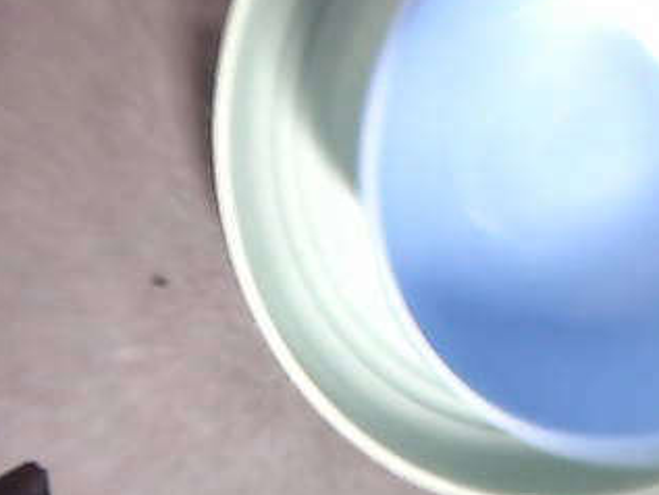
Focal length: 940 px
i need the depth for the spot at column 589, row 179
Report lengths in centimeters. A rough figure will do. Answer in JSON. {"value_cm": 25}
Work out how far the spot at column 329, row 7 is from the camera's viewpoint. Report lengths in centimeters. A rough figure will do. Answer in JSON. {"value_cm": 22}
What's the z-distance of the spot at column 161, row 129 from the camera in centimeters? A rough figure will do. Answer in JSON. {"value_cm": 23}
